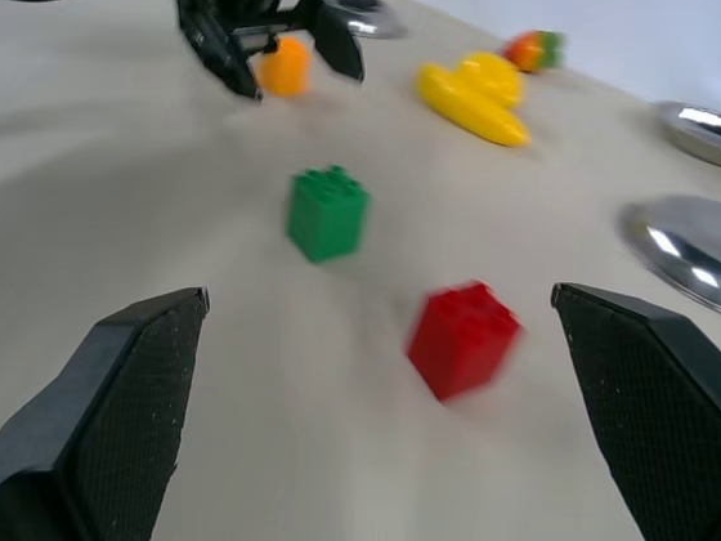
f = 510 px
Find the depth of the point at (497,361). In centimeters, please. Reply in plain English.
The point at (497,361) has a depth from the camera of 21.2 cm.

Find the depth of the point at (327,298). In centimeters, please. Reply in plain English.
Looking through the camera, the point at (327,298) is about 25.7 cm away.

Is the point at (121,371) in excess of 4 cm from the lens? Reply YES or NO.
YES.

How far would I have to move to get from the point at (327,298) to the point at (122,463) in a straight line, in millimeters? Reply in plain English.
Between the point at (327,298) and the point at (122,463), the distance is 192 mm.

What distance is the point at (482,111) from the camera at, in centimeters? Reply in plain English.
The depth of the point at (482,111) is 45.0 cm.

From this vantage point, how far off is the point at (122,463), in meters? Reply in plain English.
The point at (122,463) appears at a camera distance of 0.066 m.

